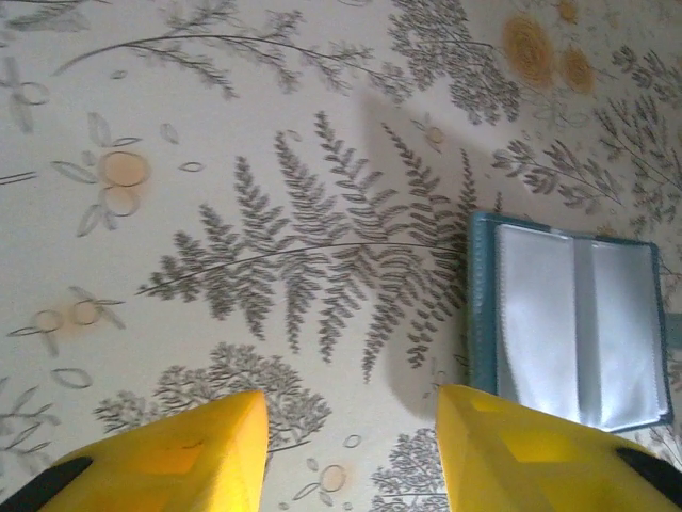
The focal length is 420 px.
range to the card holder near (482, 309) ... 16.8 centimetres
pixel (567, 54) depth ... 24.1 centimetres
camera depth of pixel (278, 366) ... 13.9 centimetres
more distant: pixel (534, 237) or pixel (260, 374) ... Pixel (534, 237)
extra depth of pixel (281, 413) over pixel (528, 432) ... 6.7 centimetres
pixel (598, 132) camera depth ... 24.6 centimetres
